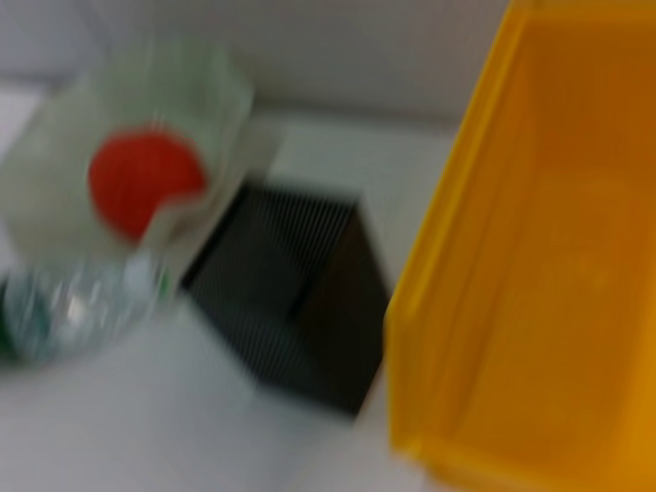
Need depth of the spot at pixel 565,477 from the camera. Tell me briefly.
Close to 12.2 in.
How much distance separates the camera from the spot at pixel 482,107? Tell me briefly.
I'd estimate 11.9 in.
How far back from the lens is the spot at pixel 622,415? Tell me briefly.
Around 12.5 in.
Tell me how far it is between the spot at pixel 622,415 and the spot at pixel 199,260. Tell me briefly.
About 9.0 in.
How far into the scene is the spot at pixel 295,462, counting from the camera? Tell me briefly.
The camera is 14.1 in from the spot at pixel 295,462.
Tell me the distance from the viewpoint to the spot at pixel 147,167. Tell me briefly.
I'd say 17.4 in.
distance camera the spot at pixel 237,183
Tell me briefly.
That's 19.3 in.
